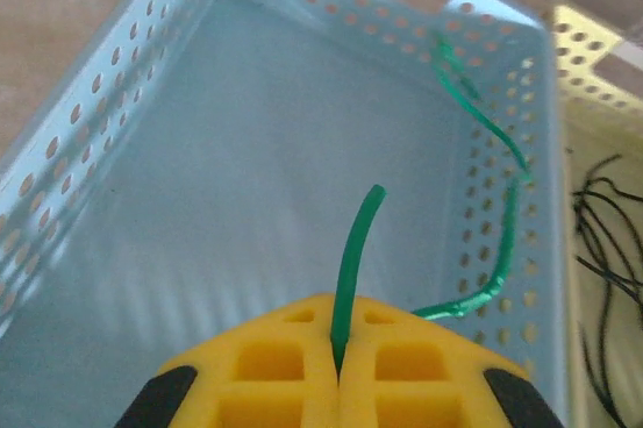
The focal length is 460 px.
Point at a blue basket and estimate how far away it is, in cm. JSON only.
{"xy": [181, 190], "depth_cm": 23.2}
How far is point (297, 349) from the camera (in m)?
0.07
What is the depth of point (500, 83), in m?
0.30
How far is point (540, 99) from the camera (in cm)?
25.5
